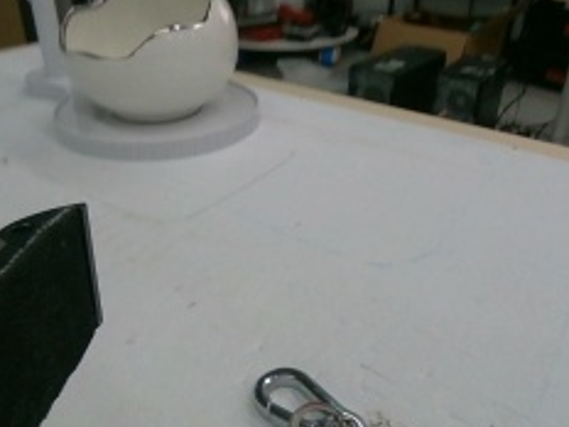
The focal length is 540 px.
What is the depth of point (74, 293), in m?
0.088
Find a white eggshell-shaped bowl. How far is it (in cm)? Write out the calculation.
Position in the image: (148, 42)
Edges: (70, 71), (233, 28)
Apparent size = √((233 − 70)² + (71 − 28)²) = 169 px
True size ≈ 12.2 cm
Depth = focal length × true size / apparent size = 540 × 12.2 / 169 = 39.0 cm
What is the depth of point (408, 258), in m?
0.282
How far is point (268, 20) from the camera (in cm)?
312.4
